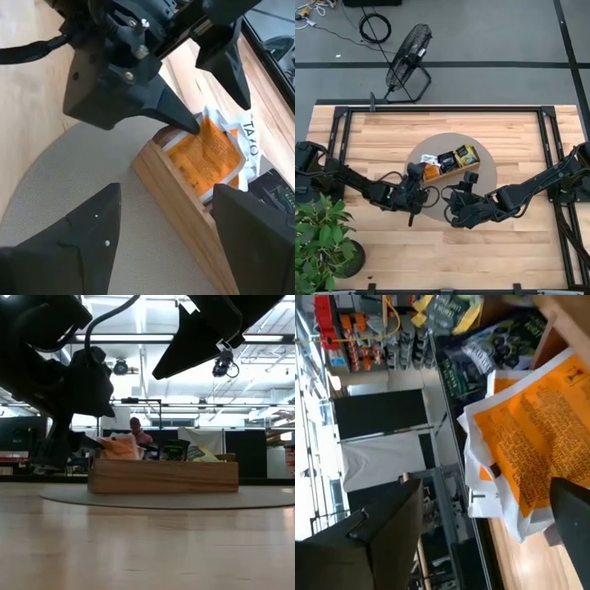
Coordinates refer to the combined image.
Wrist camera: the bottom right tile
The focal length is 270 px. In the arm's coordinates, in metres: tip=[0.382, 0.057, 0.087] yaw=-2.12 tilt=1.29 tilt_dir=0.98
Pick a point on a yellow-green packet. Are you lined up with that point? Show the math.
Yellow-green packet: at (446, 311)
Going straight down, the gripper lands at: (523, 486)
Error right in the image ≈ -0.129 m
Error up in the image ≈ 0.088 m
Image right, in the arm's axes = (cos(yaw), sin(yaw)) = (cos(-2.12), sin(-2.12)) = (-0.522, -0.853)
Image up, in the arm's axes = (-sin(yaw), cos(yaw)) = (0.853, -0.522)
Move = error right × image right + error up × image up = -0.129 × (-0.522, -0.853) + 0.088 × (0.853, -0.522) = (0.142, 0.064) m
Goal = tip + move = (0.382, 0.057) + (0.142, 0.064) = (0.524, 0.121) m
Distance to move = √(0.142² + 0.064²) = 0.156 m
Lined up (within 0.02 m)? 0.156 ≥ 0.02, so no
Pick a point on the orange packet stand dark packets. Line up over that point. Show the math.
Orange packet stand dark packets: at (487, 348)
Going straight down, the gripper lands at: (523, 486)
Error right in the image ≈ -0.082 m
Error up in the image ≈ 0.059 m
Image right, in the arm's axes = (cos(yaw), sin(yaw)) = (cos(-2.12), sin(-2.12)) = (-0.522, -0.853)
Image up, in the arm's axes = (-sin(yaw), cos(yaw)) = (0.853, -0.522)
Move = error right × image right + error up × image up = -0.082 × (-0.522, -0.853) + 0.059 × (0.853, -0.522) = (0.093, 0.039) m
Goal = tip + move = (0.382, 0.057) + (0.093, 0.039) = (0.475, 0.096) m
Distance to move = √(0.093² + 0.039²) = 0.101 m
Lined up to begin with (within 0.02 m)? 0.101 ≥ 0.02, so no
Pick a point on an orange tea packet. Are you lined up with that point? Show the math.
Orange tea packet: at (561, 429)
Going straight down, the gripper lands at: (523, 486)
Error right in the image ≈ -0.004 m
Error up in the image ≈ 0.022 m
Image right, in the arm's axes = (cos(yaw), sin(yaw)) = (cos(-2.12), sin(-2.12)) = (-0.522, -0.853)
Image up, in the arm's axes = (-sin(yaw), cos(yaw)) = (0.853, -0.522)
Move = error right × image right + error up × image up = -0.004 × (-0.522, -0.853) + 0.022 × (0.853, -0.522) = (0.021, -0.008) m
Goal = tip + move = (0.382, 0.057) + (0.021, -0.008) = (0.403, 0.049) m
Distance to move = √(0.021² + (-0.008)²) = 0.022 m
Lined up (within 0.02 m)? 0.022 ≥ 0.02, so no
